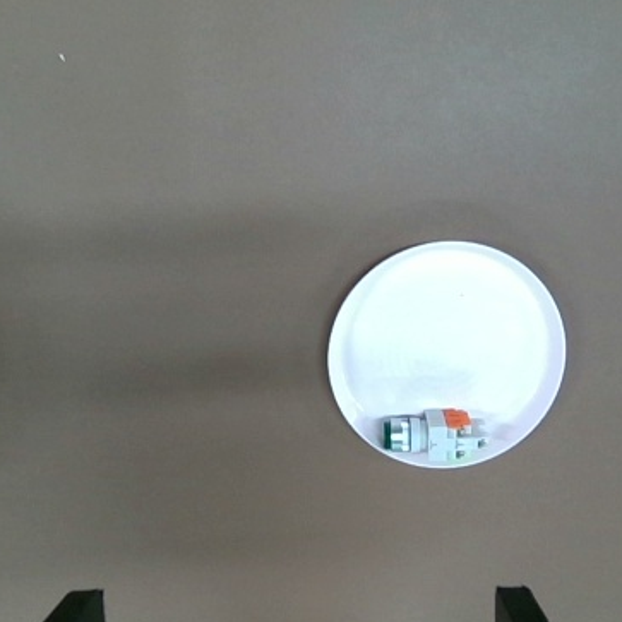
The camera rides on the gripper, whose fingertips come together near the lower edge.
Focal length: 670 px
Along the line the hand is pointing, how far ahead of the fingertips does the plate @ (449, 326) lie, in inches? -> Around 14.5 in.
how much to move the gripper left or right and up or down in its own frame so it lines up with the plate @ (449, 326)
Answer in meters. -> 0.098 m right / 0.043 m up.
